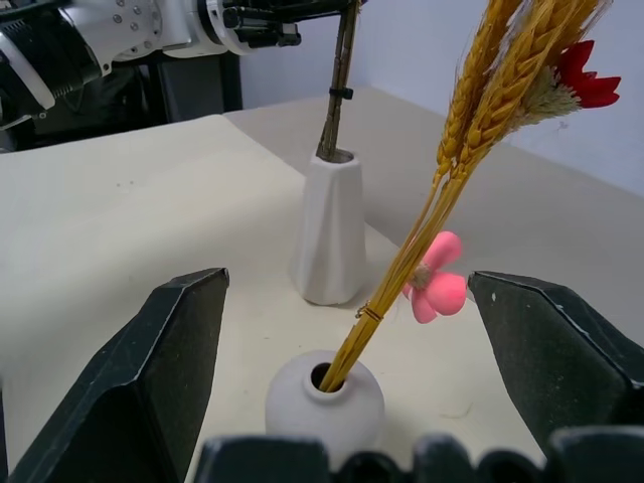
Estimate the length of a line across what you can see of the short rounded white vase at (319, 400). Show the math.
Real size ≈ 6.7 cm
Endpoints: (274, 377), (380, 432)
Size in pixels = √((380 - 274)² + (432 - 377)²) = 119 px
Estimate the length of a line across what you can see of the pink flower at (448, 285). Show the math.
Real size ≈ 2.5 cm
Endpoints: (418, 266), (465, 296)
Size in pixels = √((465 - 418)² + (296 - 266)²) = 56 px
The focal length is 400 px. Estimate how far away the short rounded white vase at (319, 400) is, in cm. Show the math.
Distance = focal length · real size / size in pixels = 400 · 6.7 / 119 = 22.5 cm
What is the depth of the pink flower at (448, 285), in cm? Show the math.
Distance = focal length · real size / size in pixels = 400 · 2.5 / 56 = 17.9 cm
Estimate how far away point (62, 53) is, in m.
0.266
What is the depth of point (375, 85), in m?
0.881
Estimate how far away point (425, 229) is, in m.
0.174
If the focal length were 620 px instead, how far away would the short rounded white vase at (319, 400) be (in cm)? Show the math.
Distance = focal length · real size / size in pixels = 620 · 6.7 / 119 = 34.9 cm
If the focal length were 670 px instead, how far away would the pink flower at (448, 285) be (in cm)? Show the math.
Distance = focal length · real size / size in pixels = 670 · 2.5 / 56 = 29.9 cm
